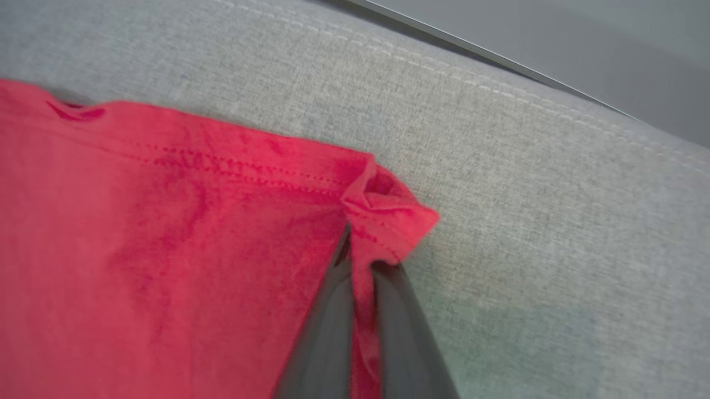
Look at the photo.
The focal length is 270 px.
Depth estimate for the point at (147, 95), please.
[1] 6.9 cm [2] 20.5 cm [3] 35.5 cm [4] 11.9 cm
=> 4
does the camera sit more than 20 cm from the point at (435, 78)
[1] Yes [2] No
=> 2
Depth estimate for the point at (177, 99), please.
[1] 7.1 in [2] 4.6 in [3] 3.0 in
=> 2
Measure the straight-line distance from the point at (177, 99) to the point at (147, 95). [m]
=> 0.015 m.
